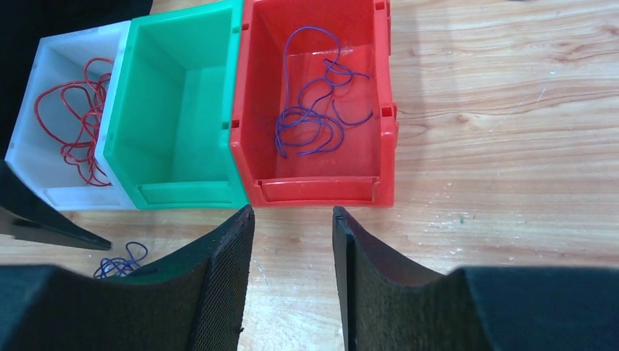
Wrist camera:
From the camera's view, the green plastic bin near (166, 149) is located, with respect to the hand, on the left.
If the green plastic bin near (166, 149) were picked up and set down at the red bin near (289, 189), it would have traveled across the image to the right.
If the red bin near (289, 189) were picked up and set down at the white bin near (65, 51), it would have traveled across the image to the left.
